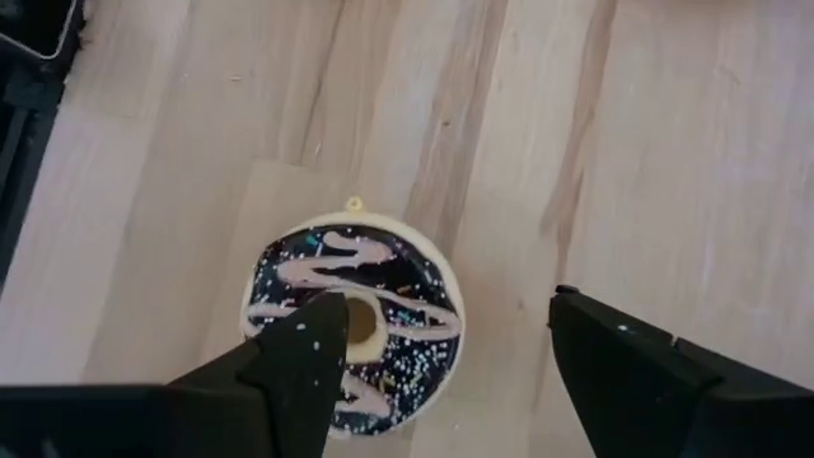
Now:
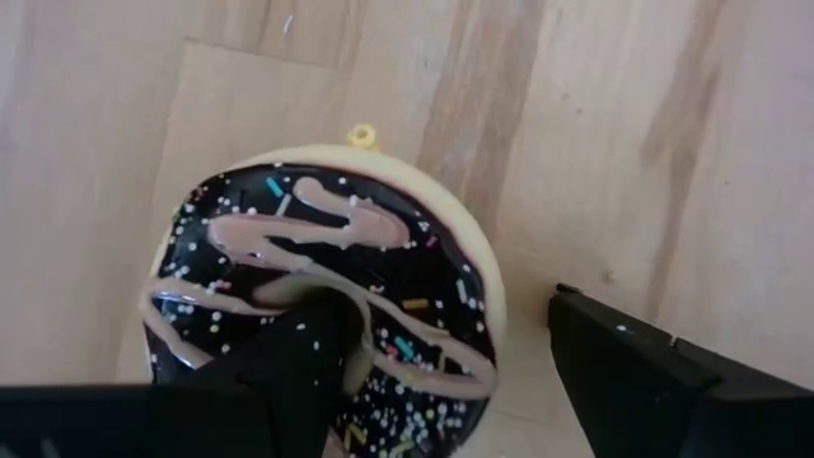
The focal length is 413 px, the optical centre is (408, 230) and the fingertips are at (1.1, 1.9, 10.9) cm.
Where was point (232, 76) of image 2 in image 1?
[283, 180]
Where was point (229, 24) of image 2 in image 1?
[281, 148]
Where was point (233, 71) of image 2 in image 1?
[284, 177]
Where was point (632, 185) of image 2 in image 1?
[535, 247]
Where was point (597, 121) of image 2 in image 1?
[512, 207]
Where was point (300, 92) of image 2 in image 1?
[326, 189]
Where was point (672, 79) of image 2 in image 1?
[556, 182]
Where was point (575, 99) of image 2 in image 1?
[498, 194]
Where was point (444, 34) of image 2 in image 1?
[416, 156]
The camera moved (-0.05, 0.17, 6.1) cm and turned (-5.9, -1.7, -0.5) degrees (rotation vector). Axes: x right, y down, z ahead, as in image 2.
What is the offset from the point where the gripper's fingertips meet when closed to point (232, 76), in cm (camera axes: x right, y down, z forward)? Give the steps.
In image 1: (283, 180)
Lens distortion: small
Corrected for the turn = (283, 180) rotated by (5.9, 1.7, 0.5) degrees = (295, 136)
Disparity in x = 295 - 232 = 63 px
Pixels from centre = 295 - 408 = -113 px
Depth = (focal length × move right - pixels from centre × move ahead) / disparity = (413 × (-0.05) - (-113) × 6.1) / 63 = (-20.65 - (-689.3)) / 63 = 668.65 / 63 = 10.6 cm
Right of the camera = (x - centre x) × depth / focal length = (232 - 408) × 10.6 / 413 = -4.5 cm
Down from the camera = (y - centre y) × depth / focal length = (76 - 230) × 10.6 / 413 = -4.0 cm
From the fingertips = (right, down, depth) - fingertips = (-4.5, -4.0, 10.6) - (1.1, 1.9, 10.9) = (-5.6, -5.9, -0.3) cm
Would the fingertips close on that exact spot? no
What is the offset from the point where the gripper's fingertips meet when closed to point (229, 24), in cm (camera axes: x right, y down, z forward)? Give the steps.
In image 1: (281, 148)
Lens distortion: small
Corrected for the turn = (281, 148) rotated by (5.9, 1.7, 0.5) degrees = (292, 103)
Disparity in y = 103 - 24 = 79 px
Pixels from centre = 103 - 230 = -127 px
Depth = (focal length × move down - pixels from centre × move ahead) / disparity = (413 × 0.17 - (-127) × 6.1) / 79 = (70.21 - (-774.7)) / 79 = 844.91 / 79 = 10.7 cm
Right of the camera = (x - centre x) × depth / focal length = (229 - 408) × 10.7 / 413 = -4.6 cm
Down from the camera = (y - centre y) × depth / focal length = (24 - 230) × 10.7 / 413 = -5.3 cm
From the fingertips = (right, down, depth) - fingertips = (-4.6, -5.3, 10.7) - (1.1, 1.9, 10.9) = (-5.7, -7.2, -0.2) cm
Would the fingertips close on that exact spot? no
